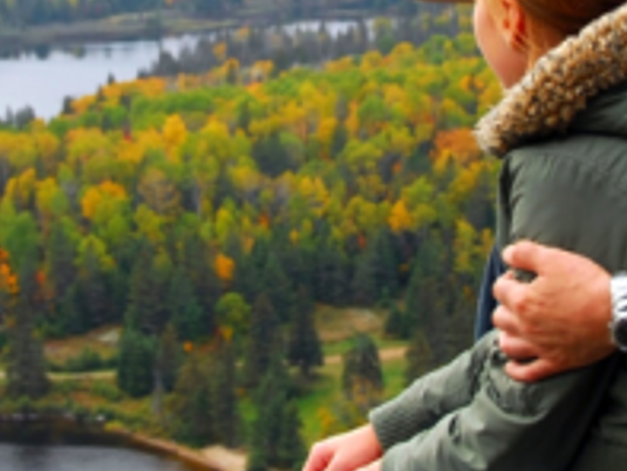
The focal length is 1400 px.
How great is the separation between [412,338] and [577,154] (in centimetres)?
4102

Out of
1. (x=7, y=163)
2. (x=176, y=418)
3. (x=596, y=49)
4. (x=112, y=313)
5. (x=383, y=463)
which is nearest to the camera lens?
(x=596, y=49)

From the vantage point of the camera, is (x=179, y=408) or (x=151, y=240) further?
(x=151, y=240)

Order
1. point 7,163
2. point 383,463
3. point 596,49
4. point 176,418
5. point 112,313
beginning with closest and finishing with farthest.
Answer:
point 596,49, point 383,463, point 176,418, point 112,313, point 7,163

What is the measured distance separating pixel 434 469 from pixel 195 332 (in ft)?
139

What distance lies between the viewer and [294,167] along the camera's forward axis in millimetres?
58895

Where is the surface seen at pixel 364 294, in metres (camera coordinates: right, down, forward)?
(1.74, 2.00, 47.74)

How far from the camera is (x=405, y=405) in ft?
8.08

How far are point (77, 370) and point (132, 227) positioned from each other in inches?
361

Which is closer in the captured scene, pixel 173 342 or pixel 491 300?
pixel 491 300

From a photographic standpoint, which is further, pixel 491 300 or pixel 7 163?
pixel 7 163

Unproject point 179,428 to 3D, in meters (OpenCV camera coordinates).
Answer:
(-3.65, 5.26, 38.43)

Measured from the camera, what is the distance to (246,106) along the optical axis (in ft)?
214

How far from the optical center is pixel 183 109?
220ft

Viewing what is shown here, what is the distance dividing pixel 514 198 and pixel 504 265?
123 millimetres

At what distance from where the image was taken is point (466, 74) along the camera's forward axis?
2670 inches

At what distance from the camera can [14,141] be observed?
59.3 m

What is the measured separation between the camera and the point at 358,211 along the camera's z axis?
51.8m

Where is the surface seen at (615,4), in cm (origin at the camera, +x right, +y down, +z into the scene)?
(43, -33, 199)

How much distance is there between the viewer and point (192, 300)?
45.1 metres

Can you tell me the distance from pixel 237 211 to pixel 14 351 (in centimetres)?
1249

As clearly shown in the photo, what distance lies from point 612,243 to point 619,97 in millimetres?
206

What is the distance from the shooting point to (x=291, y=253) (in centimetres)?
4788
